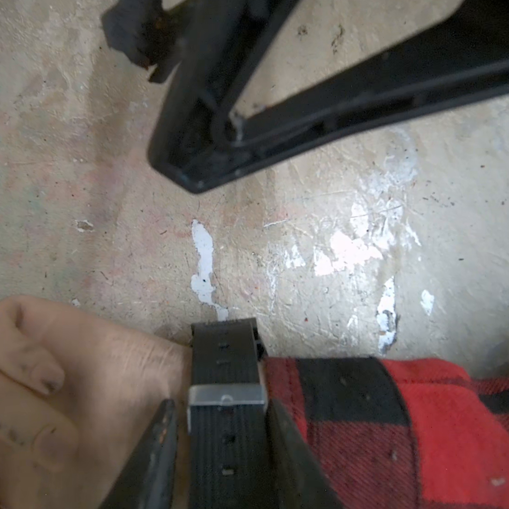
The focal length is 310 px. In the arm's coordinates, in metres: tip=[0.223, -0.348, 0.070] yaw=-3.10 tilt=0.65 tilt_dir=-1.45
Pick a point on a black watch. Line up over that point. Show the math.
Black watch: at (227, 368)
Spot straight below the gripper: (223, 418)
Error right in the picture: about 0.001 m
Error up in the picture: about 0.014 m
Picture right, in the arm's axes = (cos(yaw), sin(yaw)) = (cos(-3.10), sin(-3.10)) = (-0.999, -0.042)
Picture up, in the arm's axes = (-sin(yaw), cos(yaw)) = (0.042, -0.999)
Move = error right * picture right + error up * picture up = 0.001 * (-0.999, -0.042) + 0.014 * (0.042, -0.999) = (0.000, -0.014) m
Target = tip + move = (0.223, -0.348) + (0.000, -0.014) = (0.223, -0.362) m
Length of the move = sqrt(0.000^2 + (-0.014)^2) = 0.014 m
Lined up before moving (within 0.02 m)? 0.014 < 0.02, so yes
